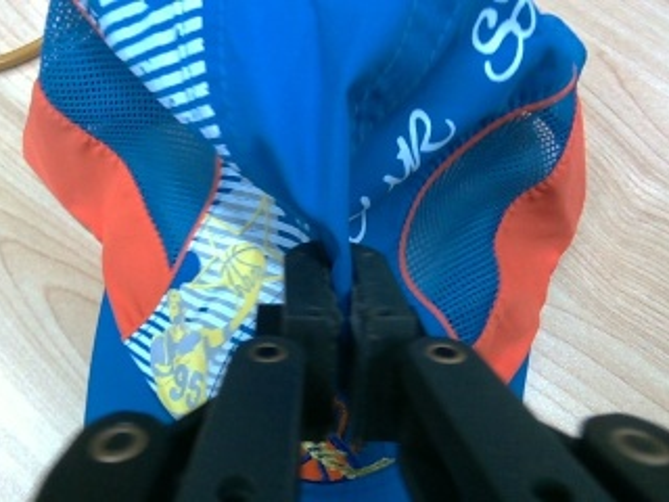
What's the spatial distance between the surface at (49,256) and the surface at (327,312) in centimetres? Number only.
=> 14.3
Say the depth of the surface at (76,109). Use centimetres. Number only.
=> 13.0
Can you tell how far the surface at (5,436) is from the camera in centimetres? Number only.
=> 15.8
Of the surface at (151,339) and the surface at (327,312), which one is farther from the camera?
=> surface at (151,339)
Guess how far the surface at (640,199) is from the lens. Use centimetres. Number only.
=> 19.8
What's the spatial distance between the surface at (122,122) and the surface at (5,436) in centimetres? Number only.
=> 12.6
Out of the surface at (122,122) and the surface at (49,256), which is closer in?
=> surface at (122,122)
